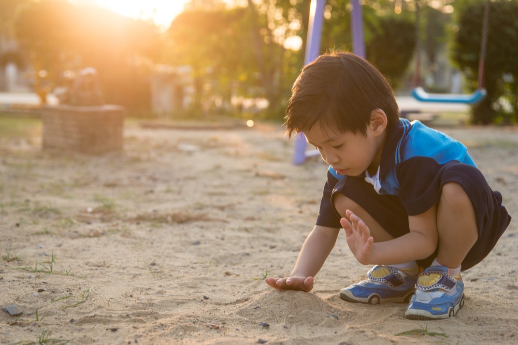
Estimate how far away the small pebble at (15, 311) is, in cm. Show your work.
Endpoints: (6, 310), (22, 310)
Real span: about 5.3 cm
Span in the image = 22 - 6 = 16 px
Focal length: about 450 px
Distance from the camera = focal length * real span / span in the image = 450 * 5.3 / 16 = 149.1 cm
